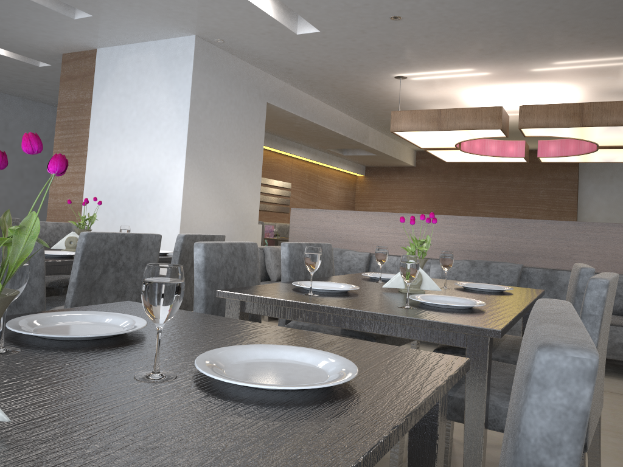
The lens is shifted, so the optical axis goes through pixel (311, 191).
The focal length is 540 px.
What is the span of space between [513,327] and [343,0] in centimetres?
260

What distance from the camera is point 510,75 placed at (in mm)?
5503

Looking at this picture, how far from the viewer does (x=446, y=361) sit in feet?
2.79

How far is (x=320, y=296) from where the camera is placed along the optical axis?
5.08 feet

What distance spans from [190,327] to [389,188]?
10362 mm

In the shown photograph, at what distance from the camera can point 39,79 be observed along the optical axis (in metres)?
6.99

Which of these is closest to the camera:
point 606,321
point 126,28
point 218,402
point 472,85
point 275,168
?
point 218,402

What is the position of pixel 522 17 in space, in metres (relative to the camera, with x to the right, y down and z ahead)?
(1.59, -1.31, 4.05)

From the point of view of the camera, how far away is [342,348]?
0.89 meters

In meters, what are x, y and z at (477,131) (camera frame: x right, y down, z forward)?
(1.70, -0.61, 5.48)

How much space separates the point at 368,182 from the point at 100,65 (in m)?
6.92

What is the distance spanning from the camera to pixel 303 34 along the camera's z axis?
471 centimetres

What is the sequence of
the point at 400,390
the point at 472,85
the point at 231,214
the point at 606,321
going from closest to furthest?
the point at 400,390, the point at 606,321, the point at 231,214, the point at 472,85

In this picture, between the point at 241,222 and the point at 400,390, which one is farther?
the point at 241,222

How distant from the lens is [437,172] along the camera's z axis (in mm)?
10744

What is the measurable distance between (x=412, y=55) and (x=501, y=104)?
2.16m

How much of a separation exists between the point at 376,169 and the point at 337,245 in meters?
6.34

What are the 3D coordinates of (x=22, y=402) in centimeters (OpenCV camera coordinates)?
(-30, 22, 55)

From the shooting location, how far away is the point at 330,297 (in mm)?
1534

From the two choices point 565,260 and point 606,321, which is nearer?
point 606,321

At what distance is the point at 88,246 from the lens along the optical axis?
200cm

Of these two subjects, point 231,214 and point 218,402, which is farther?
point 231,214

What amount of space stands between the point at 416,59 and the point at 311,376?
15.8ft
